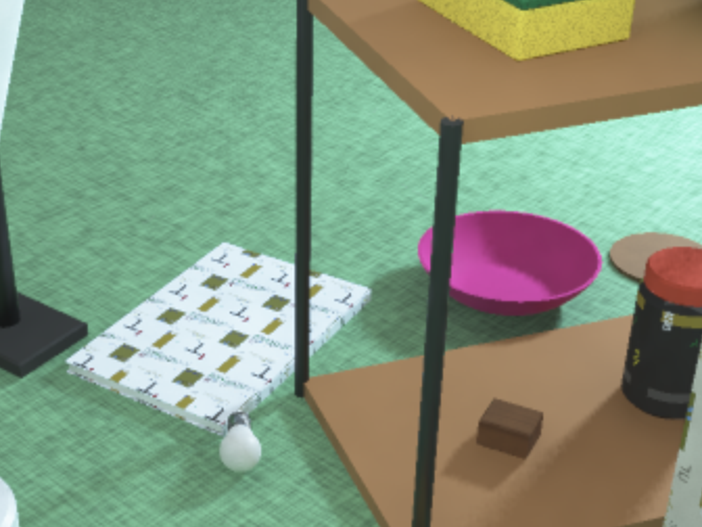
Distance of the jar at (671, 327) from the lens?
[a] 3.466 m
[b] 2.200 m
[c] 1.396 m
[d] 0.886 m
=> [d]
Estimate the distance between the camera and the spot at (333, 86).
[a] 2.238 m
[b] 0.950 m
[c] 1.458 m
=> [c]
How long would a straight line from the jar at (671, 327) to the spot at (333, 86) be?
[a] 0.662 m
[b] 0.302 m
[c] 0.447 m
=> [a]
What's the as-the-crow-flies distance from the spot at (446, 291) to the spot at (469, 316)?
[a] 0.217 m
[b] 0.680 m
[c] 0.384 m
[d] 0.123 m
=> [c]
